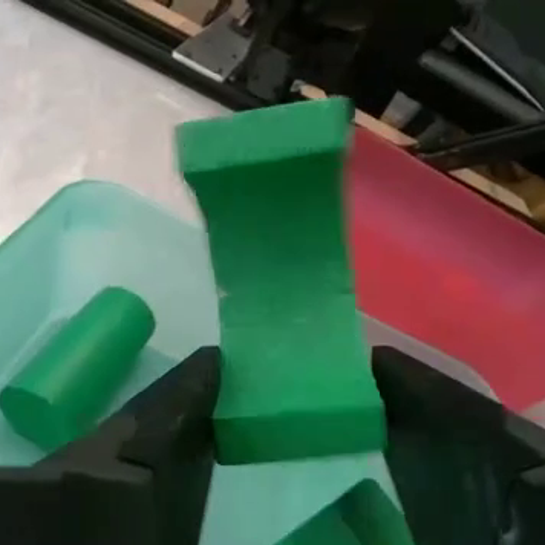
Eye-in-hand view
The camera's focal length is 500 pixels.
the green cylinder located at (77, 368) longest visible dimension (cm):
6.6
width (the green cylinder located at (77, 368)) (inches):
1.2
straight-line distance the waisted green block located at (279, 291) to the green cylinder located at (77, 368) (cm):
10.0
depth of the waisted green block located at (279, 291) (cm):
9.7
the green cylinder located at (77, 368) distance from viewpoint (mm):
169
